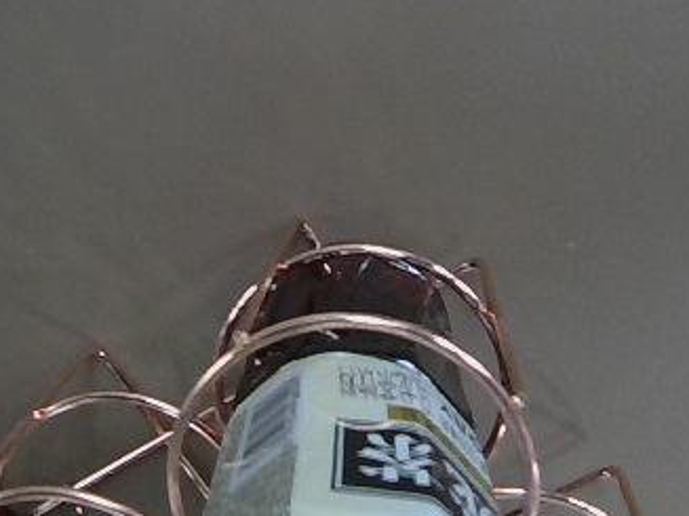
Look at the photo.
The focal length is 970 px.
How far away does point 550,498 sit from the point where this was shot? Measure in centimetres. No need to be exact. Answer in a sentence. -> The z-distance from the camera to point 550,498 is 36 centimetres.
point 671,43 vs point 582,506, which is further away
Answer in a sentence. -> Given point 671,43 and point 582,506, the farther one from the lens is point 582,506.
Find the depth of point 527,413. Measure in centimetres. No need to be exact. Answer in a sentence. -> The camera is separated from point 527,413 by 36 centimetres.
